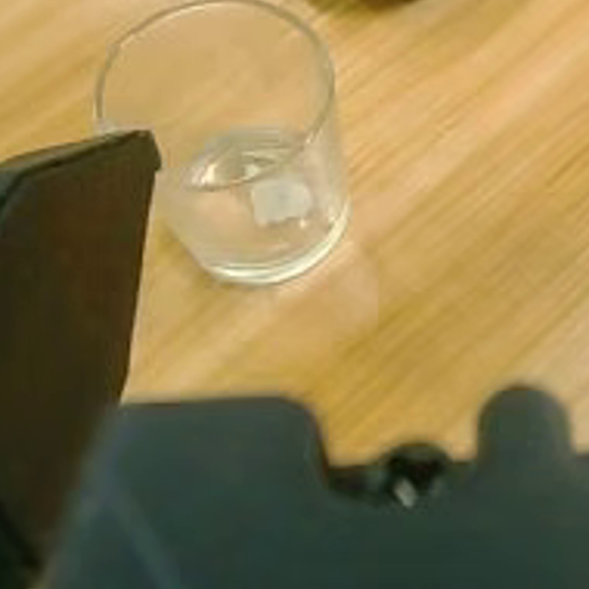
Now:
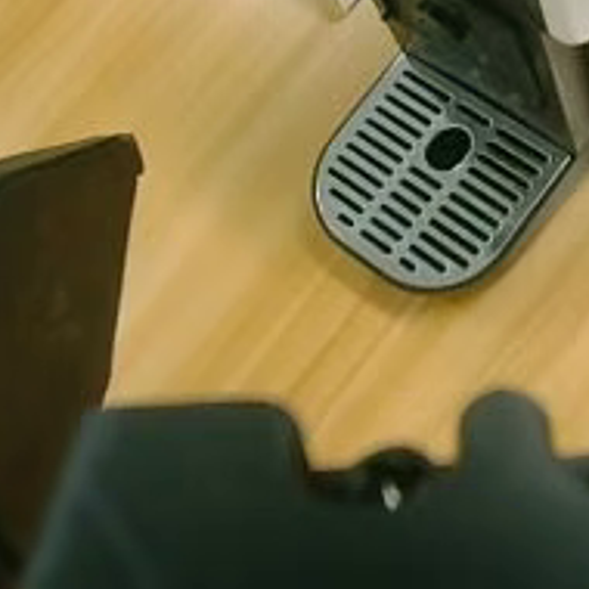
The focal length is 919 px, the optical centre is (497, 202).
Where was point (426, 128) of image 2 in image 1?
out of view
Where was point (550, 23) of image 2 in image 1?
out of view
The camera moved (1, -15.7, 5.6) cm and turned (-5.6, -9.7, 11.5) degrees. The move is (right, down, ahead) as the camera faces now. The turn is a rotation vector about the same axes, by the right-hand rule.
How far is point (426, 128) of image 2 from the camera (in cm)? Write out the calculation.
Same point in image 1: out of view, so can't triangulate
Estimated depth ≈ 34.2 cm
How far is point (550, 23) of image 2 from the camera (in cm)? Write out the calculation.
Same point in image 1: out of view, so can't triangulate
Estimated depth ≈ 23.9 cm
